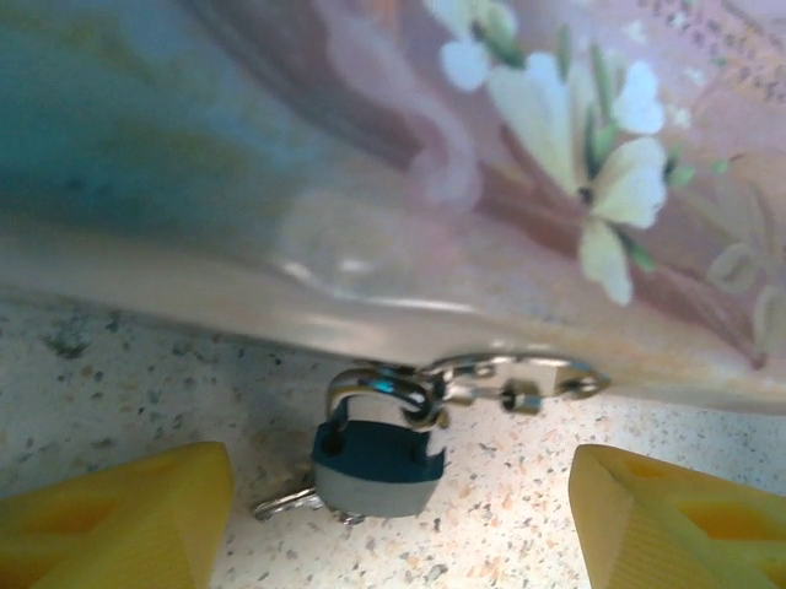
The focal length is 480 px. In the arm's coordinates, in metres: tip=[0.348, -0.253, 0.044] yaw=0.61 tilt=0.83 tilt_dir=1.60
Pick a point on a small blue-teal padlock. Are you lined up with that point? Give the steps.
Small blue-teal padlock: at (375, 460)
Going straight down, the gripper lands at: (399, 469)
Offset right in the picture ≈ -0.008 m
Offset up in the picture ≈ 0.003 m
Picture right, in the arm's axes = (cos(yaw), sin(yaw)) = (cos(0.61), sin(0.61)) = (0.820, 0.573)
Picture up, in the arm's axes = (-sin(yaw), cos(yaw)) = (-0.573, 0.820)
Move = offset right × picture right + offset up × picture up = -0.008 × (0.820, 0.573) + 0.003 × (-0.573, 0.820) = (-0.008, -0.002) m
Target = tip + move = (0.348, -0.253) + (-0.008, -0.002) = (0.340, -0.255) m
Distance to move = √((-0.008)² + (-0.002)²) = 0.008 m
Lined up (within 0.02 m)? 0.008 < 0.02, so yes
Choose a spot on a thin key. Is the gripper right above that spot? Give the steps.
Thin key: at (289, 501)
Going straight down, the gripper lands at: (399, 469)
Offset right in the picture ≈ -0.012 m
Offset up in the picture ≈ -0.011 m
Picture right, in the arm's axes = (cos(yaw), sin(yaw)) = (cos(0.61), sin(0.61)) = (0.820, 0.573)
Picture up, in the arm's axes = (-sin(yaw), cos(yaw)) = (-0.573, 0.820)
Move = offset right × picture right + offset up × picture up = -0.012 × (0.820, 0.573) + (-0.011) × (-0.573, 0.820) = (-0.004, -0.016) m
Target = tip + move = (0.348, -0.253) + (-0.004, -0.016) = (0.344, -0.269) m
Distance to move = √((-0.004)² + (-0.016)²) = 0.016 m
Lined up (within 0.02 m)? 0.016 < 0.02, so yes
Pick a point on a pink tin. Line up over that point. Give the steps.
Pink tin: at (516, 184)
Going straight down, the gripper lands at: (399, 469)
Offset right in the picture ≈ -0.019 m (as if seen from straight overhead; perspective puts the point's pixel right of the landing spot)
Offset up in the picture ≈ 0.034 m
Picture right, in the arm's axes = (cos(yaw), sin(yaw)) = (cos(0.61), sin(0.61)) = (0.820, 0.573)
Picture up, in the arm's axes = (-sin(yaw), cos(yaw)) = (-0.573, 0.820)
Move = offset right × picture right + offset up × picture up = -0.019 × (0.820, 0.573) + 0.034 × (-0.573, 0.820) = (-0.035, 0.017) m
Target = tip + move = (0.348, -0.253) + (-0.035, 0.017) = (0.313, -0.236) m
Distance to move = √((-0.035)² + 0.017²) = 0.039 m
Lined up before moving (within 0.02 m)? 0.039 ≥ 0.02, so no
